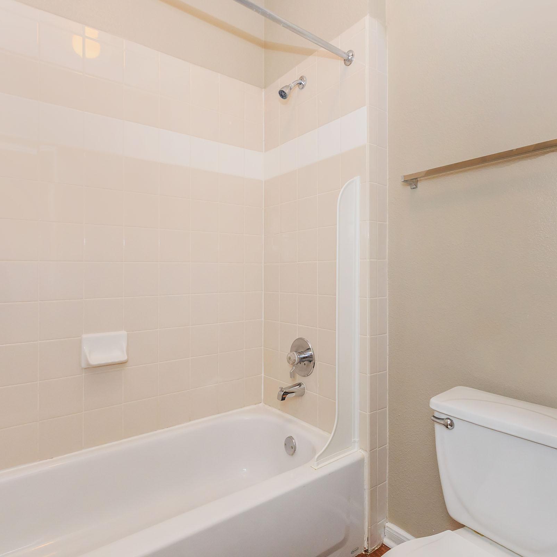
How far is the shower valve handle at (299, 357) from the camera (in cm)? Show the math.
Endpoints: (301, 337), (301, 376)
True size ≈ 17.9 cm
Size in pixels = 376 - 337 = 39 px
Focal length ≈ 390 px
Distance = focal length × true size / size in pixels = 390 × 17.9 / 39 = 179.0 cm
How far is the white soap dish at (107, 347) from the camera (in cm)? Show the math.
Endpoints: (82, 349), (127, 349)
True size ≈ 18.1 cm
Size in pixels = 127 - 82 = 45 px
Distance = focal length × true size / size in pixels = 390 × 18.1 / 45 = 156.9 cm
